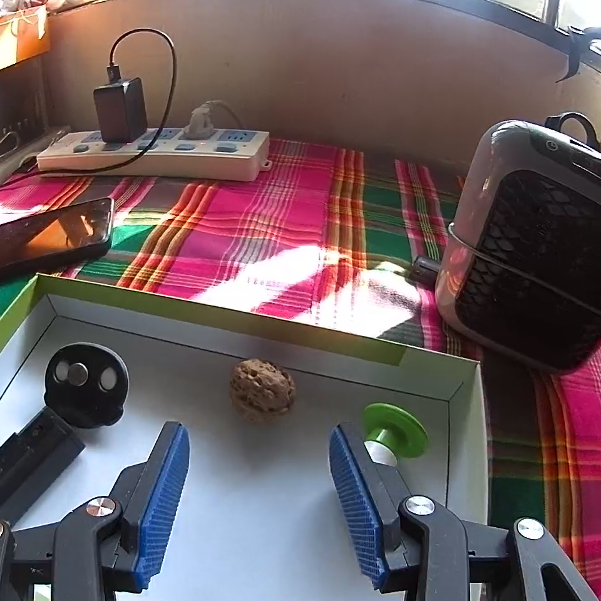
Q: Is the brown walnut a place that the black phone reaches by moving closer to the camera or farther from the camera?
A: closer
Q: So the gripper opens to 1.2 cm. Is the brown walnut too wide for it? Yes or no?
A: Yes.
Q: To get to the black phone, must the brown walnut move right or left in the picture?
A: left
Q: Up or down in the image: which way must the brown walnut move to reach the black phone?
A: up
